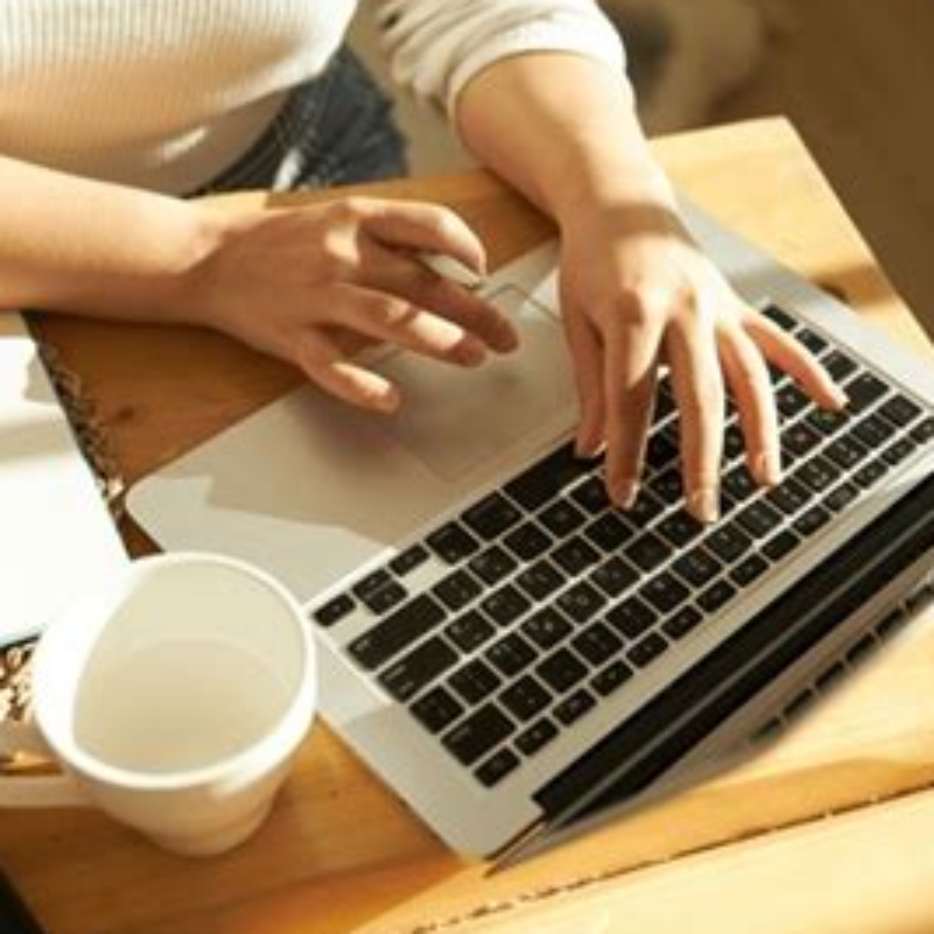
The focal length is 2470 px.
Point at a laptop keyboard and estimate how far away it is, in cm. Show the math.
Position in the image: (610, 568)
Opposite edges: (386, 687), (911, 400)
Size in the image = √((911 - 386)² + (687 - 400)²) = 598 px
Physical size ≈ 19.9 cm
Depth = focal length × physical size / size in the image = 2470 × 19.9 / 598 = 82.2 cm
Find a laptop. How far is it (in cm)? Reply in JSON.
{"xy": [599, 596], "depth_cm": 81.7}
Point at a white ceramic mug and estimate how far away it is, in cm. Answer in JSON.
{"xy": [162, 704], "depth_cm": 74.9}
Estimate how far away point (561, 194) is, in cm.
93.4
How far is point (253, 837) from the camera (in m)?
0.77
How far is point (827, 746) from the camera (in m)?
0.81
